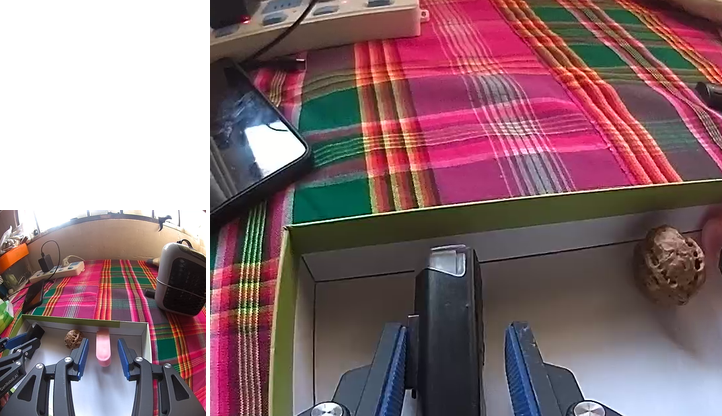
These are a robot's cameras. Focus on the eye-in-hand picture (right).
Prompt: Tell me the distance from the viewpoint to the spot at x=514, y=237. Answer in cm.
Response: Roughly 14.9 cm from the viewpoint.

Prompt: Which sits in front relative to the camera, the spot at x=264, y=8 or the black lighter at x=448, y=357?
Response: That would be the black lighter at x=448, y=357.

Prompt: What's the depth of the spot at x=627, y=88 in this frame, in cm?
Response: Roughly 24.9 cm.

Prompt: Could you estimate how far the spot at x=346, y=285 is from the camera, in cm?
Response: 14.9 cm, roughly.

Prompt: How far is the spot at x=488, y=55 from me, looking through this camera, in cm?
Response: The spot at x=488, y=55 sits about 27.2 cm away.

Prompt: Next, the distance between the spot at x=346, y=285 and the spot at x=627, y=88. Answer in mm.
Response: They're about 214 mm apart.

